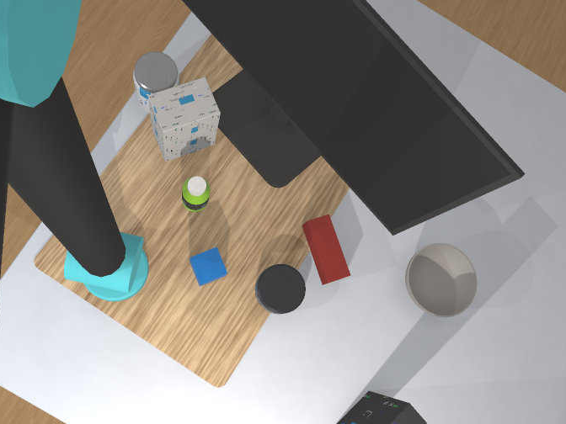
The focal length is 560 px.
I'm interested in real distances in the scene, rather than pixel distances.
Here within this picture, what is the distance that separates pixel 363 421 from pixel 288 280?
0.837 feet

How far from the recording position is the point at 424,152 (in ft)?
2.356

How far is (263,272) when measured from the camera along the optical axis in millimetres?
962

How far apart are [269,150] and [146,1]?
3.660 feet

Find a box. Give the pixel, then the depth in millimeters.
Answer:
(184,118), 864 millimeters

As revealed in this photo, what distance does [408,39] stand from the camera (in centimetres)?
115.1

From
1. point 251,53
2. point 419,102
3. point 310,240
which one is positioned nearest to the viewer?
point 419,102

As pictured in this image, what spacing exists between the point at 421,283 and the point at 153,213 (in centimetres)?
50.4

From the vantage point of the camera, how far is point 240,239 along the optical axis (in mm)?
999

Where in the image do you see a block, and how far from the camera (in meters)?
(208, 266), 0.931 meters

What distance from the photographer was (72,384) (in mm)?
901

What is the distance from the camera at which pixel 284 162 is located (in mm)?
1034

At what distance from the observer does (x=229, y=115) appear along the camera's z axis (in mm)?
1034

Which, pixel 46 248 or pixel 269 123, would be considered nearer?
pixel 46 248

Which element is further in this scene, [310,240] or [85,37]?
[85,37]

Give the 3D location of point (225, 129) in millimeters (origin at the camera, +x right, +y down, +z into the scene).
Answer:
(-106, -151, 1026)

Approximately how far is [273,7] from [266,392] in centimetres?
61.7

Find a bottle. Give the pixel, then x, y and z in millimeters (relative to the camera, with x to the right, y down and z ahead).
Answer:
[195, 193], at (-141, -29, 902)

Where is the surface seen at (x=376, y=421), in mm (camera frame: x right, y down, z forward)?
(141, 315, 843)

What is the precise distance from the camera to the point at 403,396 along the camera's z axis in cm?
99.6

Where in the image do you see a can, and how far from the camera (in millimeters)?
(280, 288), 958 millimeters
